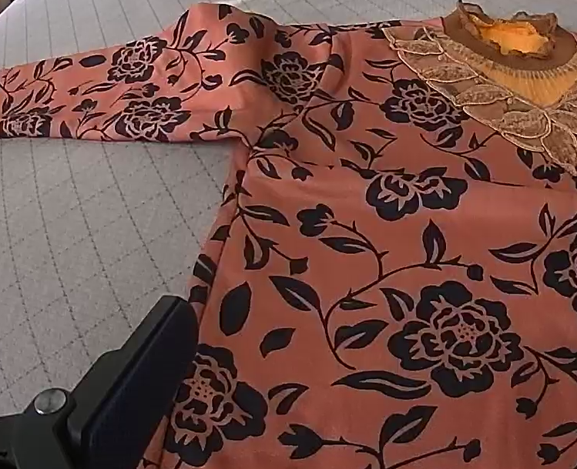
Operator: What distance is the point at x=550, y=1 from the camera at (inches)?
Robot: Around 20.1 inches.
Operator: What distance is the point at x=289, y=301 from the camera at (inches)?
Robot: Around 11.2 inches.
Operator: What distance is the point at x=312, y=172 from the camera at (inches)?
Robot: Around 12.8 inches.
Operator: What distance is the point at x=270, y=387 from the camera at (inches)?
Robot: Around 10.1 inches.
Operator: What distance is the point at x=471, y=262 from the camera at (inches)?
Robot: Around 11.1 inches.
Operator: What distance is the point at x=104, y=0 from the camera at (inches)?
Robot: Around 22.2 inches.
